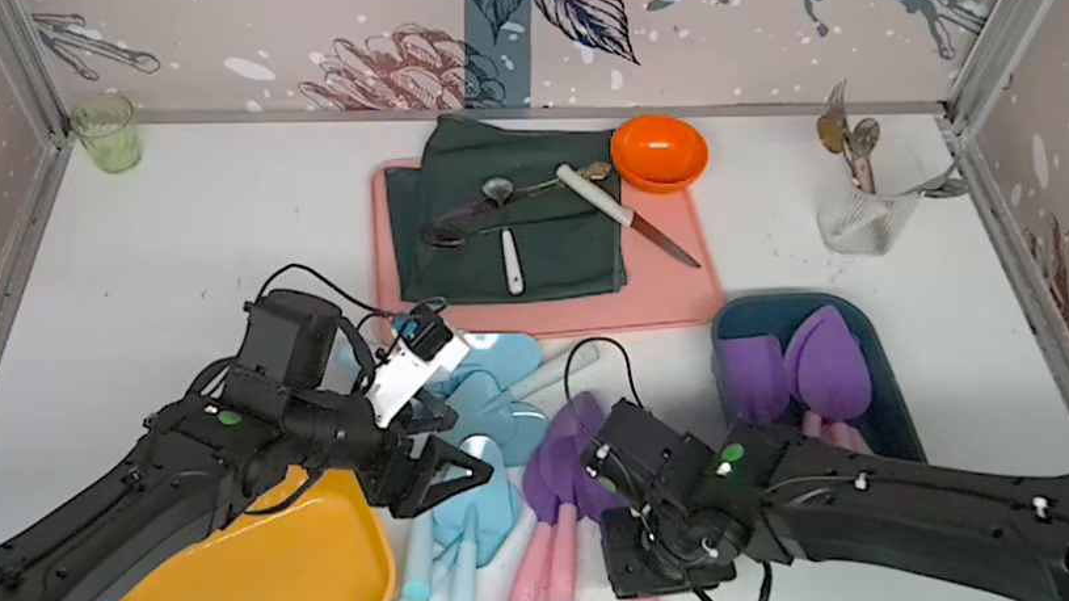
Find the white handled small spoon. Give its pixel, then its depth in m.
(512, 263), 1.073 m
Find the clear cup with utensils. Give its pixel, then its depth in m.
(850, 211), 1.033 m
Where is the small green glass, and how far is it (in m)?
(105, 122), 1.186 m
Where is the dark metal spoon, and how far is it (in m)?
(450, 230), 1.102 m
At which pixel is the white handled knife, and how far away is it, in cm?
(571, 179), 113.9 cm
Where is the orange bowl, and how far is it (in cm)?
(648, 152), 113.1 cm
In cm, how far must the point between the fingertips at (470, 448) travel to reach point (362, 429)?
11.8
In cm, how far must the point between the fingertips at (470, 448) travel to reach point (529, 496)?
13.3
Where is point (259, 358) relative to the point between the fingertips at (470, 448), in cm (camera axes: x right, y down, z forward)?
-15.1, -9.7, -12.7
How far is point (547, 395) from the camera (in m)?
0.973
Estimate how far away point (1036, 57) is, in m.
1.151
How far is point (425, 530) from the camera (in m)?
0.856
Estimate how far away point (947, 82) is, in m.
1.255
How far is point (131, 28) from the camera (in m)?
1.189
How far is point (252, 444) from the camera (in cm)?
62.1
